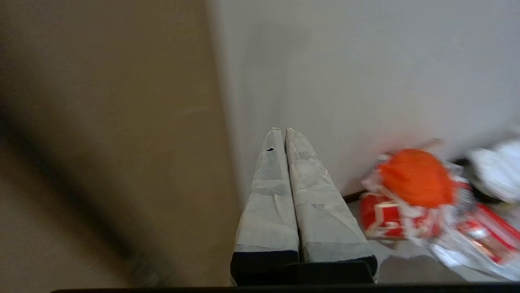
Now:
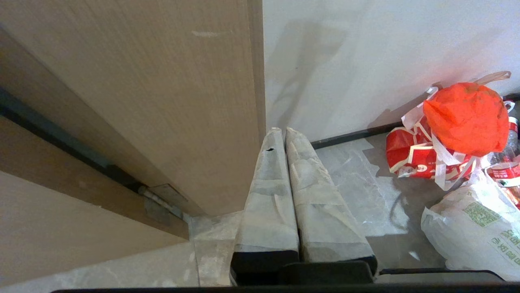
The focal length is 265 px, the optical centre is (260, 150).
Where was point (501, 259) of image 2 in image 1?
out of view
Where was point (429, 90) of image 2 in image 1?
[381, 157]
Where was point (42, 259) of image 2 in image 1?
out of view
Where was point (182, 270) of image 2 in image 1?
out of view
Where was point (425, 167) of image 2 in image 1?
[394, 224]
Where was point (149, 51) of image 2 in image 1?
[155, 118]
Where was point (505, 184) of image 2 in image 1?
[472, 236]
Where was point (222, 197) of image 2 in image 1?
[207, 265]
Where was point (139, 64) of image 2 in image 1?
[147, 128]
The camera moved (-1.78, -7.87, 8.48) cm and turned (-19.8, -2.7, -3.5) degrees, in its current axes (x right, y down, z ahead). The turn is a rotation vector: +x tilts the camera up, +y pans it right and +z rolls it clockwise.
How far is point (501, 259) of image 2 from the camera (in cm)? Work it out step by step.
Same point in image 1: out of view, so can't triangulate
Depth ≈ 64.3 cm
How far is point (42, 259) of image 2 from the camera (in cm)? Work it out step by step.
Same point in image 1: out of view, so can't triangulate
Depth ≈ 58.7 cm
